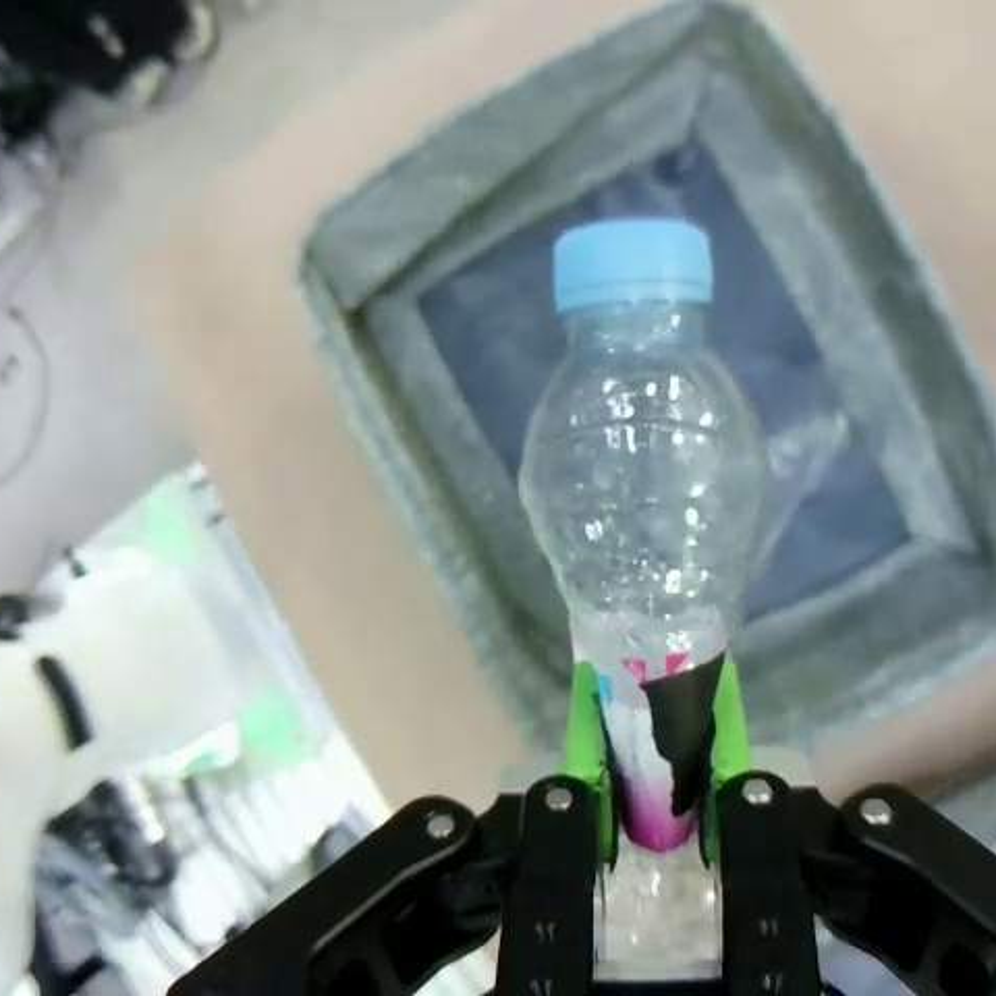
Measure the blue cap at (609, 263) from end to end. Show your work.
Actual size ≈ 2.9 cm
Endpoints: (555, 267), (710, 257)
Apparent size = √((710 − 555)² + (267 − 257)²) = 155 px
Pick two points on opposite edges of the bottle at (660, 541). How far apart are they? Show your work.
Actual size ≈ 9.5 cm
Endpoints: (577, 229), (712, 734)
Apparent size = √((712 − 577)² + (734 − 229)²) = 523 px
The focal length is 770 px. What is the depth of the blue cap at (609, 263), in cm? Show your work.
Distance = focal length × actual size / apparent size = 770 × 2.9 / 155 = 14.4 cm
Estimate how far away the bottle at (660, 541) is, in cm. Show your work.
Distance = focal length × actual size / apparent size = 770 × 9.5 / 523 = 14.0 cm
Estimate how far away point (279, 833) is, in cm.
54.5
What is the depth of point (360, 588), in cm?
37.6
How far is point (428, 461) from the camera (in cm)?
34.7
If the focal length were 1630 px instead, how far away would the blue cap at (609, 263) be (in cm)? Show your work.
Distance = focal length × actual size / apparent size = 1630 × 2.9 / 155 = 30.5 cm
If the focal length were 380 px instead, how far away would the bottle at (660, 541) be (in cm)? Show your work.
Distance = focal length × actual size / apparent size = 380 × 9.5 / 523 = 6.9 cm
